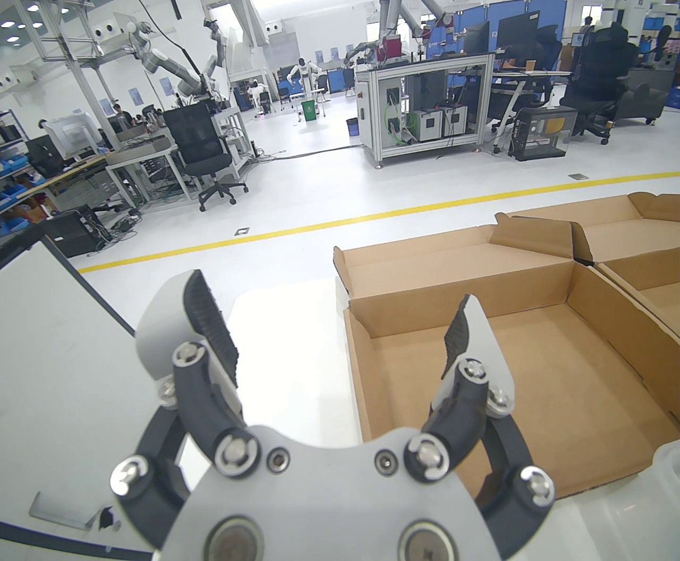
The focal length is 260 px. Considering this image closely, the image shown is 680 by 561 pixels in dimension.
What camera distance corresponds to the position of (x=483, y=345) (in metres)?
0.091

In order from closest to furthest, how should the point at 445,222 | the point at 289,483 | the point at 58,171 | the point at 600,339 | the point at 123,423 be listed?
the point at 289,483 → the point at 600,339 → the point at 123,423 → the point at 445,222 → the point at 58,171

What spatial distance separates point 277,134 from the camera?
477.3 centimetres

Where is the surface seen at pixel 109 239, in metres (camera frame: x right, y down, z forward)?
(-2.415, -0.487, 2.651)

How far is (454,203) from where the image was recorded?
81.25 inches

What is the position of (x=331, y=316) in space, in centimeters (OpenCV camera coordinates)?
(0.0, 5.5, 42.8)

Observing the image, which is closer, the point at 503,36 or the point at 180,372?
the point at 180,372

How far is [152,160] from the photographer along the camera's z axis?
10.866 feet

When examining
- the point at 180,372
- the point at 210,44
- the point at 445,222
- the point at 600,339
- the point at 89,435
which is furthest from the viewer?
the point at 210,44

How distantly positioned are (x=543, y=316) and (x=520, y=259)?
3.51 inches

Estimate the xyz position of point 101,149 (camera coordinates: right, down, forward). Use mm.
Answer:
(-2940, -1716, 3030)

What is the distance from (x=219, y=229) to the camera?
2.400 meters

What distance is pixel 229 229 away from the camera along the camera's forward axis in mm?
2381

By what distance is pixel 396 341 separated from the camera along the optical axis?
1.158 feet

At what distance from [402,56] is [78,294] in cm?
338.5

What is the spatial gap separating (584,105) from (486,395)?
12.929ft

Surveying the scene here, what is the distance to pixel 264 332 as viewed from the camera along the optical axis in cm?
41.8

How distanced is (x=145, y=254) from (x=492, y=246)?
8.894 feet

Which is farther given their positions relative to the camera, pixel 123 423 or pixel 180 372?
pixel 123 423

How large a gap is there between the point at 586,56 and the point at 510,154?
1132mm

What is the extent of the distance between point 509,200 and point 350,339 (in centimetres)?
227.6

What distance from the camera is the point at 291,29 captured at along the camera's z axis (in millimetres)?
4984

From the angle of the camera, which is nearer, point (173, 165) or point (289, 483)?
point (289, 483)
